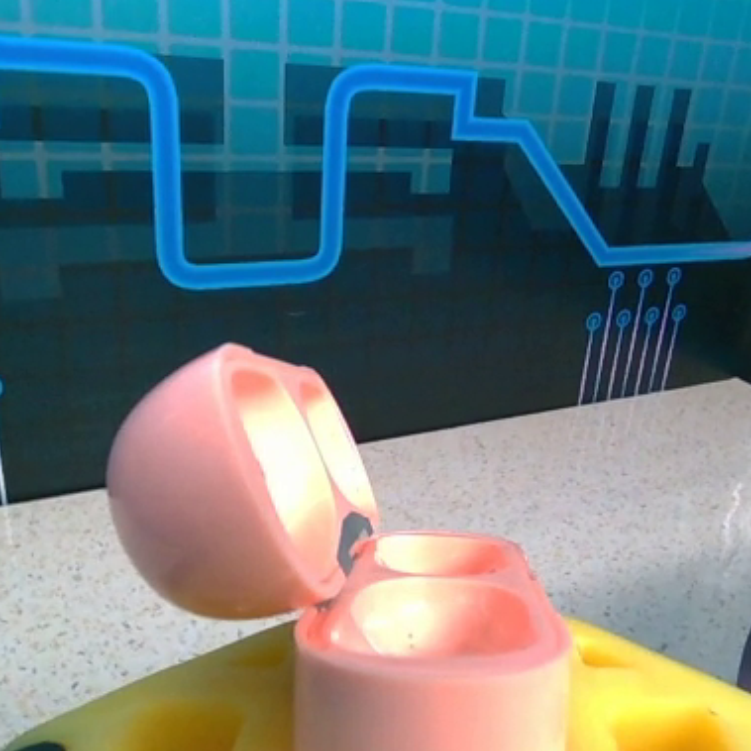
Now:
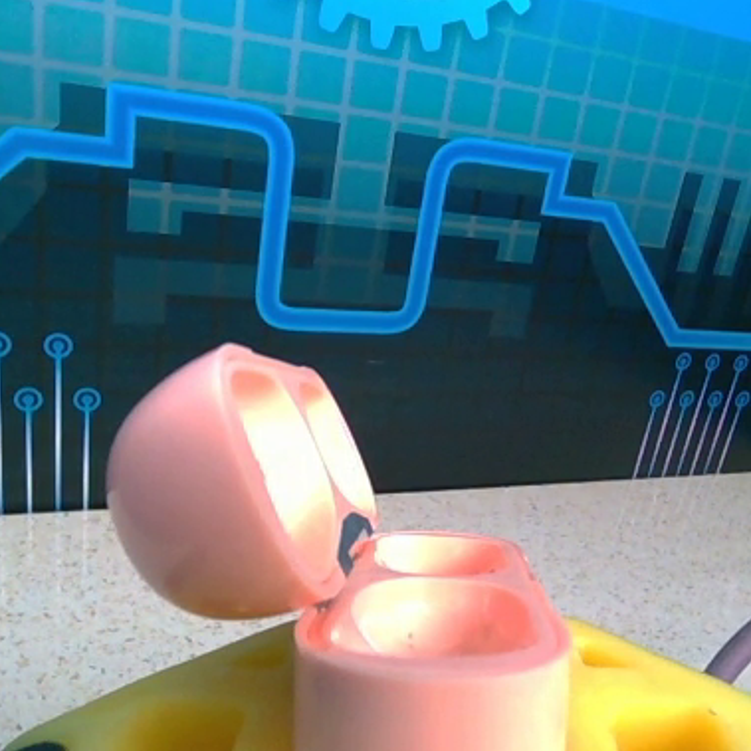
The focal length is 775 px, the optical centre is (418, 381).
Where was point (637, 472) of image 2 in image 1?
[581, 398]
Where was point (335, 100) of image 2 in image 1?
[214, 33]
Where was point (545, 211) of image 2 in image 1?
[456, 136]
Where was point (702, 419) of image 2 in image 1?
[641, 337]
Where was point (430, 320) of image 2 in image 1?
[349, 263]
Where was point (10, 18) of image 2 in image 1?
out of view
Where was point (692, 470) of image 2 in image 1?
[636, 390]
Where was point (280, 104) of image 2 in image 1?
[153, 43]
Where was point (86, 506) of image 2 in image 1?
[4, 501]
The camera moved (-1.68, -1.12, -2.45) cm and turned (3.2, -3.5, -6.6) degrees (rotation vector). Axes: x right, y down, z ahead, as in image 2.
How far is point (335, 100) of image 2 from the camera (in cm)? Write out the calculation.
Match in image 1: (214, 33)
Lens distortion: small
With the camera's turn undone = (214, 33) rotated by (-3.2, 3.5, 6.6) degrees = (305, 70)
Disparity in x = 305 − 335 = -30 px
Pixels from centre = 305 − 418 = -113 px
Depth = (focal length × move right − pixels from centre × move ahead) ÷ disparity = (775 × (-1.68) − (-113) × (-2.45)) ÷ (-30) = (-1302 − 276.85) ÷ (-30) = -1578.85 ÷ (-30) = 52.6 cm
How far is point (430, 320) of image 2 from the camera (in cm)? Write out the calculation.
Match in image 1: (349, 263)
Lens distortion: small
With the camera's turn undone = (349, 263) rotated by (-3.2, 3.5, 6.6) degrees = (408, 303)
Disparity in x = 408 − 430 = -22 px
Pixels from centre = 408 − 418 = -10 px
Depth = (focal length × move right − pixels from centre × move ahead) ÷ disparity = (775 × (-1.68) − (-10) × (-2.45)) ÷ (-22) = (-1302 − 24.5) ÷ (-22) = -1326.5 ÷ (-22) = 60.3 cm
